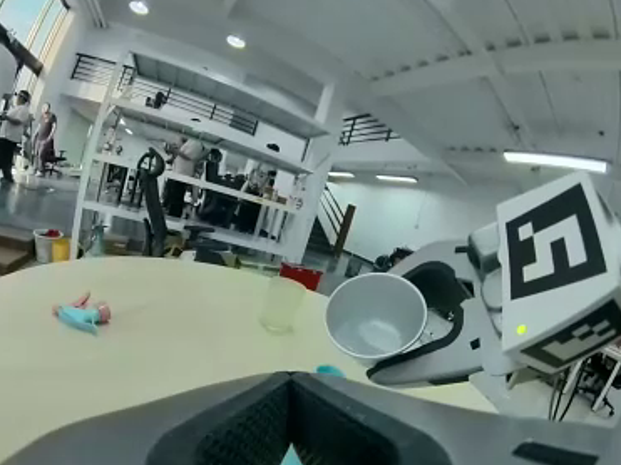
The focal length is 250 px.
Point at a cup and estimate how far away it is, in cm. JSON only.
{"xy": [377, 318], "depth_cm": 21.6}
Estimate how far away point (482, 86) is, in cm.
192.1
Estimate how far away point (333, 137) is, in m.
2.56
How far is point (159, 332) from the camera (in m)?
0.38
